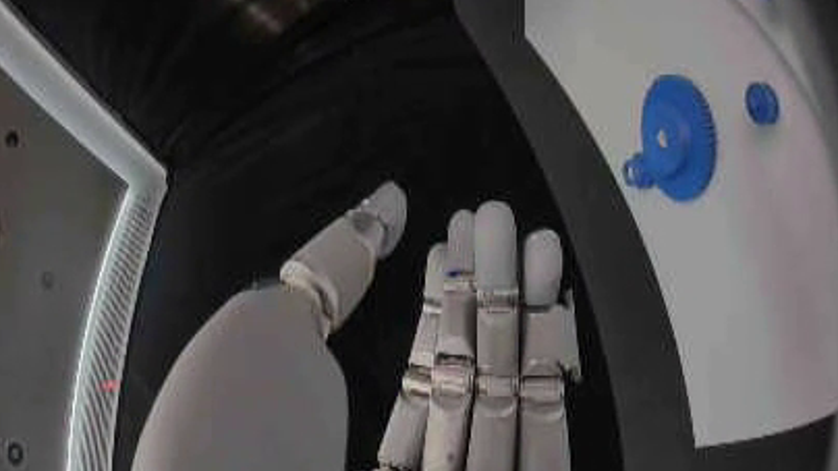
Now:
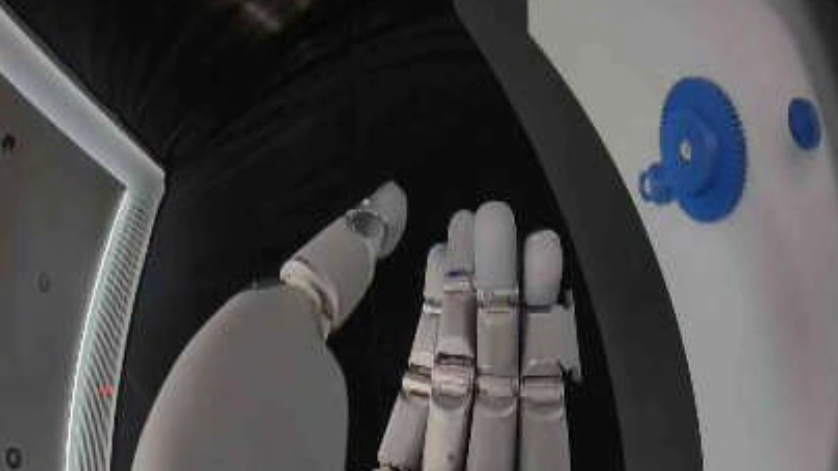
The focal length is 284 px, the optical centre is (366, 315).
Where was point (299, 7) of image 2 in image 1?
[301, 9]
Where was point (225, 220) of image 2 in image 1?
[227, 219]
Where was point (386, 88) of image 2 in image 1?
[387, 89]
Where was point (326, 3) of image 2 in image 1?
[328, 5]
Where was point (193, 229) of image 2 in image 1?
[195, 227]
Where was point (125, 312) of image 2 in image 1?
[127, 310]
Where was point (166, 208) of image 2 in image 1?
[168, 207]
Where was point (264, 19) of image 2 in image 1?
[266, 21]
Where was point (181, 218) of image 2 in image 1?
[183, 217]
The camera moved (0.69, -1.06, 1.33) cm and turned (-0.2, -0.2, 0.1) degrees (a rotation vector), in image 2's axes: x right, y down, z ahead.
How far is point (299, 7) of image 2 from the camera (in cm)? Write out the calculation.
In image 1: (301, 9)
Lens distortion: too large to triangulate
Estimated depth ≈ 88.5 cm
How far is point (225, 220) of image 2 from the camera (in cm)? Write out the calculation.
In image 1: (227, 219)
Lens distortion: too large to triangulate
Estimated depth ≈ 108.5 cm
